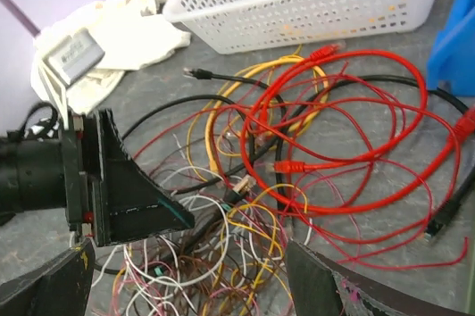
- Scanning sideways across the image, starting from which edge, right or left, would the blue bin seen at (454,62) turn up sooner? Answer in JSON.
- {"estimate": "right"}
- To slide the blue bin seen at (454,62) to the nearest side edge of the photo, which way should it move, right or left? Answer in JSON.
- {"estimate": "right"}
